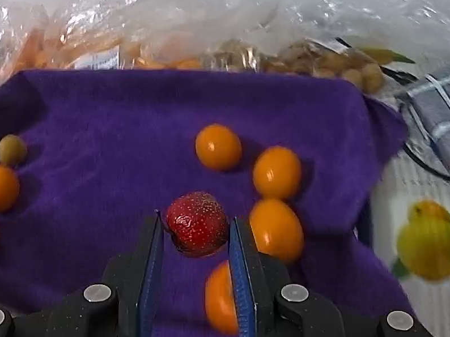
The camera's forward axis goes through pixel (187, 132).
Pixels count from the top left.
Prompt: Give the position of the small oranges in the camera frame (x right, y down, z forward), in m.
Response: (0.050, 0.021, 0.213)

